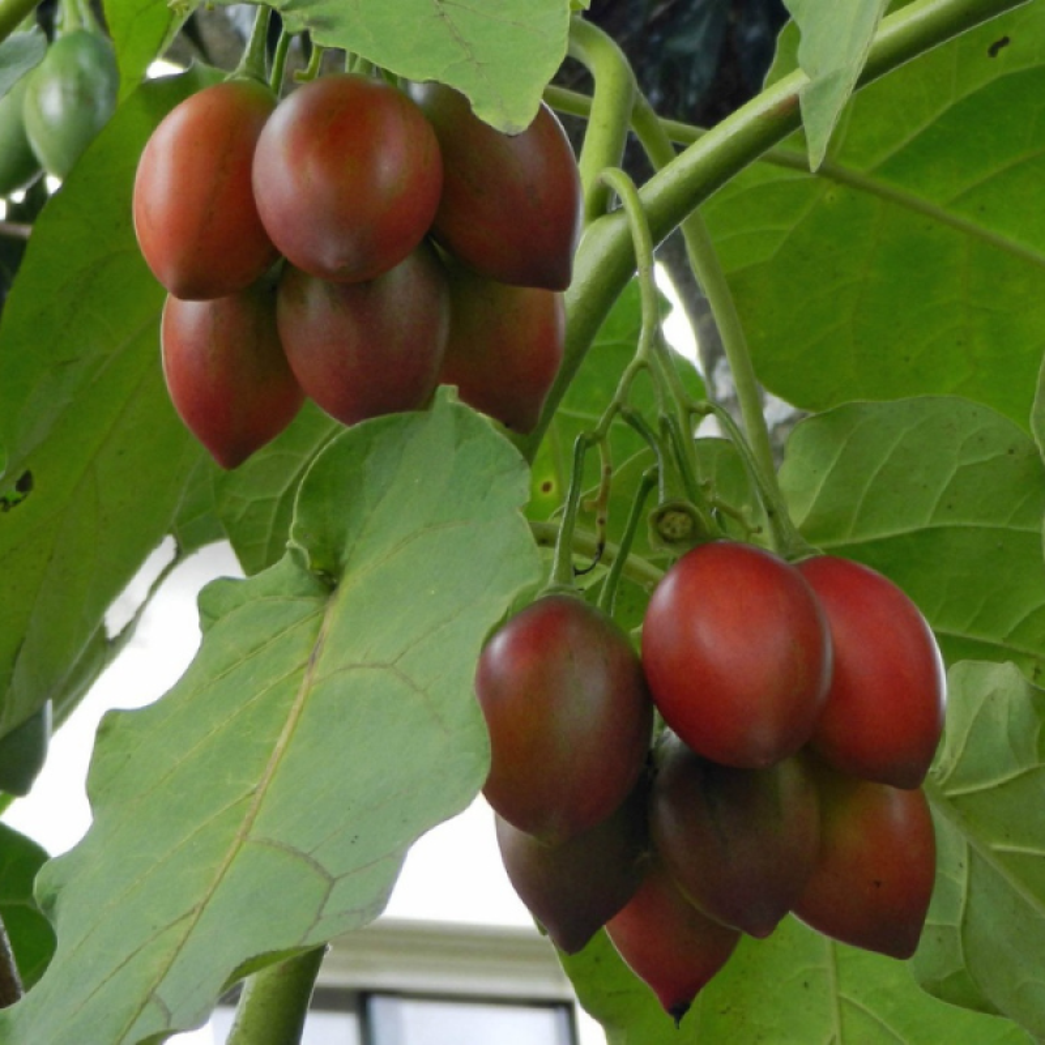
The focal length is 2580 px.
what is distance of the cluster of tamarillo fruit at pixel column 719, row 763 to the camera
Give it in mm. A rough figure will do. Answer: 676 mm
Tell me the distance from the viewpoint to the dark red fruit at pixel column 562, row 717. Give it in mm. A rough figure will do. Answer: 648 mm
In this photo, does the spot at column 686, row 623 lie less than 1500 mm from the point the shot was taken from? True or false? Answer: True
